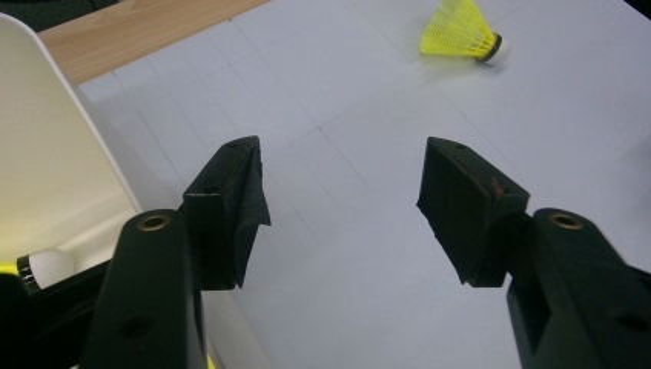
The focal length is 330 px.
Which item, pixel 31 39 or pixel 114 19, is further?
pixel 114 19

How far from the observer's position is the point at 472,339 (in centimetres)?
23.9

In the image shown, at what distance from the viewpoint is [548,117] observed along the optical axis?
319 mm

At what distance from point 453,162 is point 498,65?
0.305m

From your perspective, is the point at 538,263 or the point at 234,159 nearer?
the point at 538,263

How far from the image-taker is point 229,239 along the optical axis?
0.080m

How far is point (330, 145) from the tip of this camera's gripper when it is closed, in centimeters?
18.3

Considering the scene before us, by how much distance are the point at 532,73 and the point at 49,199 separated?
432 millimetres

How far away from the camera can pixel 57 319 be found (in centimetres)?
6.5

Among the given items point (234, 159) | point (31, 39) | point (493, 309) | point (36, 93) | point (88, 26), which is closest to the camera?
point (234, 159)

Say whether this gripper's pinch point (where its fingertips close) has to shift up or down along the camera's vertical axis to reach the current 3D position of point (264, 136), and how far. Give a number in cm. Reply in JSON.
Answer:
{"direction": "up", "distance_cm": 3.7}

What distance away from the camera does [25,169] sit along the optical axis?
19.8 cm

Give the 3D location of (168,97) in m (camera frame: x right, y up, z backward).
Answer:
(-0.139, 0.077, -0.293)

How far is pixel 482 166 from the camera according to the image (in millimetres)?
90

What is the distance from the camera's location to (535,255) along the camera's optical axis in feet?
0.231

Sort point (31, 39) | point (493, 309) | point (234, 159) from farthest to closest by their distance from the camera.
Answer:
point (493, 309) > point (31, 39) > point (234, 159)

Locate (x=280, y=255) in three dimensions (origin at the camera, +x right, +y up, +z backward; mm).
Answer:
(-34, -53, -251)

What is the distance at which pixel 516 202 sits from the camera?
0.077m

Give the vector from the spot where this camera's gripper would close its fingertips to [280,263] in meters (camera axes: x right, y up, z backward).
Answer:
(-0.039, -0.063, -0.141)

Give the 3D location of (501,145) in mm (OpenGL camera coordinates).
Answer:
(160, 36, -303)

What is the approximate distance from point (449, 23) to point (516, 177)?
0.150m

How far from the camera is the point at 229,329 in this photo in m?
0.216

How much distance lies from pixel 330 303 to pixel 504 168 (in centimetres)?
19.2

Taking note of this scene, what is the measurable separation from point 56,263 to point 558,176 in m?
0.394

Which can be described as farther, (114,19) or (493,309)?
(114,19)

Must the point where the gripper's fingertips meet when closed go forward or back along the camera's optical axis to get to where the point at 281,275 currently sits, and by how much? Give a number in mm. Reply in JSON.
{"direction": "forward", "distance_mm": 138}

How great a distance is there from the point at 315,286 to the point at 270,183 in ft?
0.289
